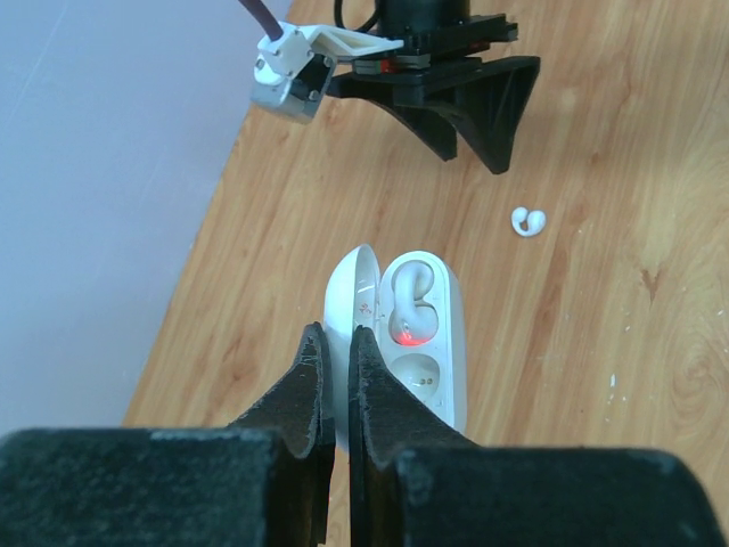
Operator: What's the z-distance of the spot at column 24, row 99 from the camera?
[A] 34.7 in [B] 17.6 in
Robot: [B] 17.6 in
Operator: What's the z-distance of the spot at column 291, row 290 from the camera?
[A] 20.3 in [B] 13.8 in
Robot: [A] 20.3 in
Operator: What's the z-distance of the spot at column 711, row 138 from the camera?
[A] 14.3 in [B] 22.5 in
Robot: [A] 14.3 in
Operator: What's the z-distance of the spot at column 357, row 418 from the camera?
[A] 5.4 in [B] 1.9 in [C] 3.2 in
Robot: [C] 3.2 in
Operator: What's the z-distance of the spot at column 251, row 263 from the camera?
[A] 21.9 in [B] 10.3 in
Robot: [A] 21.9 in
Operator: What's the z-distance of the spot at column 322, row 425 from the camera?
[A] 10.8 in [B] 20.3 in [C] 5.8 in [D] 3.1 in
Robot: [D] 3.1 in
